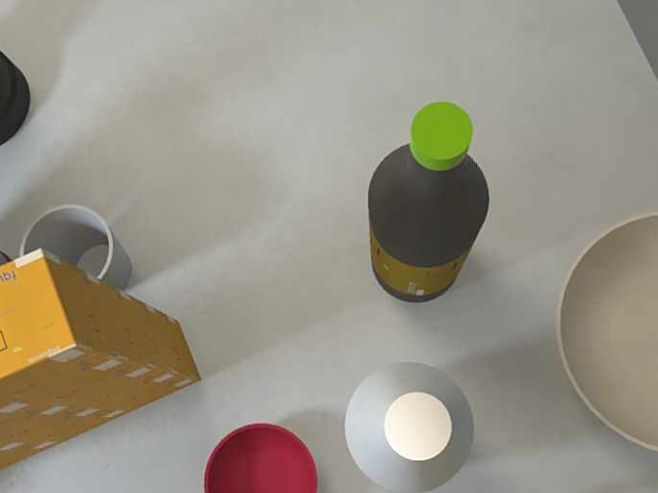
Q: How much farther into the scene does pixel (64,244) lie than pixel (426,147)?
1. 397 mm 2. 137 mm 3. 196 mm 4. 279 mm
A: 4
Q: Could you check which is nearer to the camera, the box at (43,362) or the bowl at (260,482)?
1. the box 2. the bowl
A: 1
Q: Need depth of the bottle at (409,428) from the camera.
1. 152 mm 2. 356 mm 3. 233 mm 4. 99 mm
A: 2
